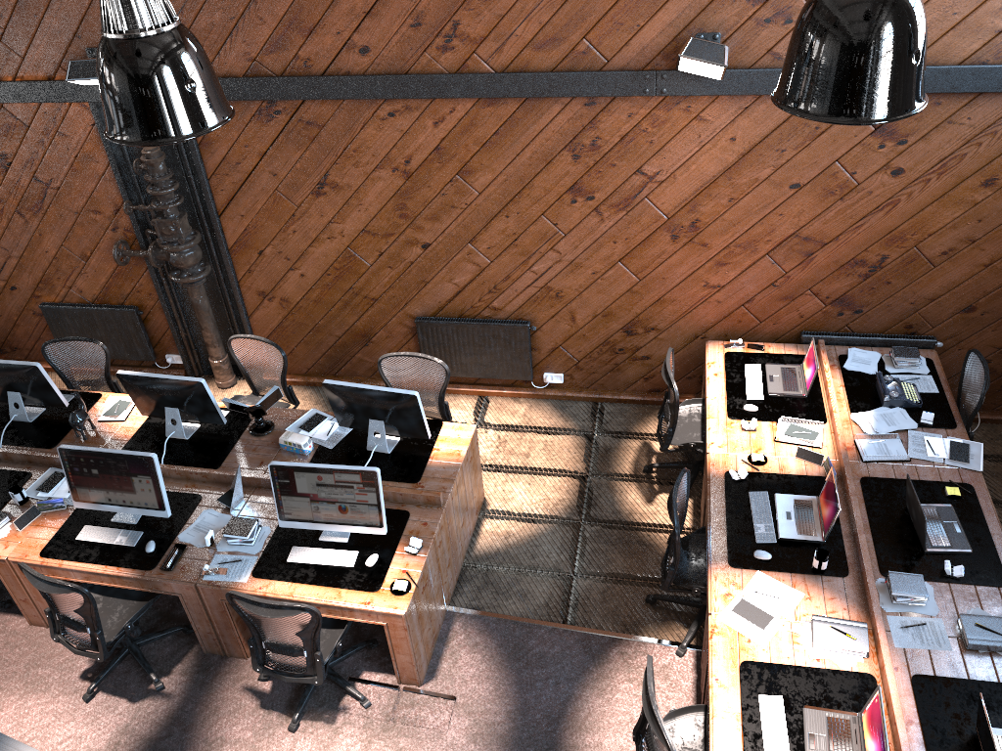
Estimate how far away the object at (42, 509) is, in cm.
594.1
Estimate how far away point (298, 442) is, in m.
6.254
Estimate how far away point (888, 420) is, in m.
6.081
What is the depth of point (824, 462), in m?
5.723
